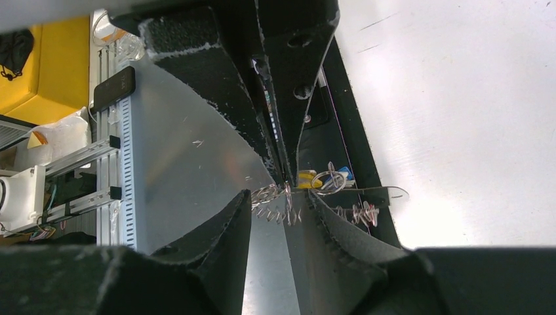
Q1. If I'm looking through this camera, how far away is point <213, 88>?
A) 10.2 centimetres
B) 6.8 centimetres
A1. A) 10.2 centimetres

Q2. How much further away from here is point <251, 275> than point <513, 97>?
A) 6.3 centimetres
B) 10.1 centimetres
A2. B) 10.1 centimetres

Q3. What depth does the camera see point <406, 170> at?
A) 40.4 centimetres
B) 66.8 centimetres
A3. A) 40.4 centimetres

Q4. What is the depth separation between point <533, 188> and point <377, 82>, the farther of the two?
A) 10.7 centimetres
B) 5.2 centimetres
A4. A) 10.7 centimetres

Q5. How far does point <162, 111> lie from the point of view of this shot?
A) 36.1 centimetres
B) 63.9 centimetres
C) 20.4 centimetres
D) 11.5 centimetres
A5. B) 63.9 centimetres

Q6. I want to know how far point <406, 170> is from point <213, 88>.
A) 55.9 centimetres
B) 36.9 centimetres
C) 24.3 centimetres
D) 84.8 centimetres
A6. B) 36.9 centimetres

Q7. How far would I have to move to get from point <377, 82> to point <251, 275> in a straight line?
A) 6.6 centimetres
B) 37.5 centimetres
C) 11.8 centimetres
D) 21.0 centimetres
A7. B) 37.5 centimetres

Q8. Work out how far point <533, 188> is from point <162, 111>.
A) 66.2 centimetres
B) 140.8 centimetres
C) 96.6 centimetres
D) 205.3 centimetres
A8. A) 66.2 centimetres

